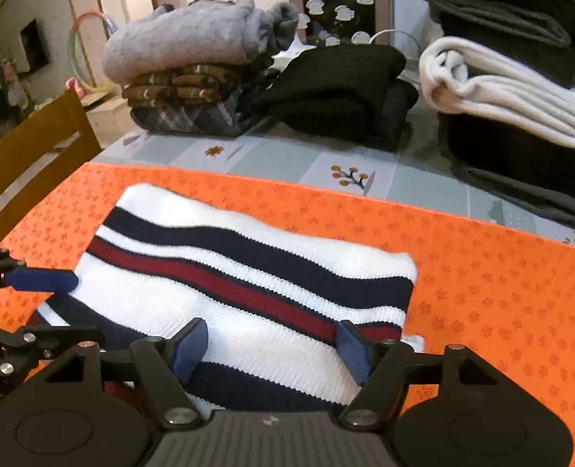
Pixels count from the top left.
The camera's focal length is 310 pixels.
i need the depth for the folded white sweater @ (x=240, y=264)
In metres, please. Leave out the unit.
0.183
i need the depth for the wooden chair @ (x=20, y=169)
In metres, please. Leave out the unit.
0.447
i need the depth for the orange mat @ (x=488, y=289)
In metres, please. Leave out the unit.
0.229
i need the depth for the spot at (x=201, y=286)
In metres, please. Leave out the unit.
0.175
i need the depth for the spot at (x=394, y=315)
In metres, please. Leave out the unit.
0.140
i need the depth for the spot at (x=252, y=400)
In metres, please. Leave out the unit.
0.116
